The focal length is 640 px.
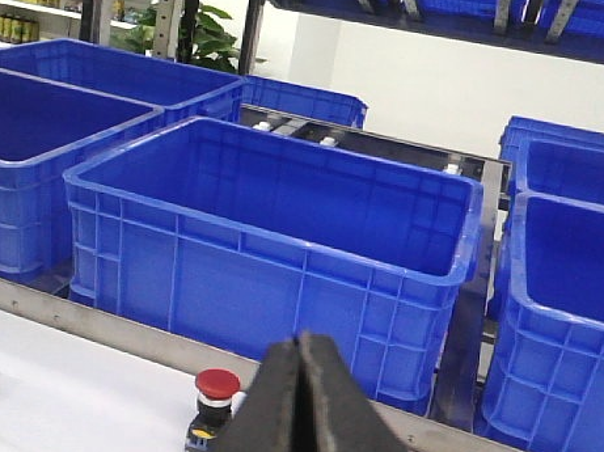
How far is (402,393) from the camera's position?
643 millimetres

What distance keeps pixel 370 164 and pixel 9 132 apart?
0.588m

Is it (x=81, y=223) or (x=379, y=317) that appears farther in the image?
(x=81, y=223)

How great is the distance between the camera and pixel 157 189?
0.867 m

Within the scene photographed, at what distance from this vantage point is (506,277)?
0.634 metres

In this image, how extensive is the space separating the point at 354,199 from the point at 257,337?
0.308m

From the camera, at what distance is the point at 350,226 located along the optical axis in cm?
92.6

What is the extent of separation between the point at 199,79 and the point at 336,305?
77.4 cm

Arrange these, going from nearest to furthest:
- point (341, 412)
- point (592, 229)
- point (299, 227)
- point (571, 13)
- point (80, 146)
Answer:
point (341, 412)
point (80, 146)
point (592, 229)
point (299, 227)
point (571, 13)

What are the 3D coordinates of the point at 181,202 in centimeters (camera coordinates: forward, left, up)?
(93.9, 17.6, 3.5)

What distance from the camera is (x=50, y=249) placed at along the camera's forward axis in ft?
2.565

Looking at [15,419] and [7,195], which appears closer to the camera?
[15,419]

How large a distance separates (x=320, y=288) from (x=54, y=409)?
0.269 meters

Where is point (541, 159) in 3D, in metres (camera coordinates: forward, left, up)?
(1.101, -0.404, 0.113)

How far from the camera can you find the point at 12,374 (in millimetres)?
635

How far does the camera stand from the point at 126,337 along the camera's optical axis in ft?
2.324

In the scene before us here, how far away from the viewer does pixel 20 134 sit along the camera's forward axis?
40.56 inches

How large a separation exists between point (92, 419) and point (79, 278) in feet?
0.614

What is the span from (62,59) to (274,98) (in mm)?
933

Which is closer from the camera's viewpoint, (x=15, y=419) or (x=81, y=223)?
(x=15, y=419)

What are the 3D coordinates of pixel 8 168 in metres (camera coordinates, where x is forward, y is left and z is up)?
(0.686, 0.314, 0.062)

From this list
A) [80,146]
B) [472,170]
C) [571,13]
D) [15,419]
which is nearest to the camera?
[15,419]

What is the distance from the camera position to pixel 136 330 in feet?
2.305
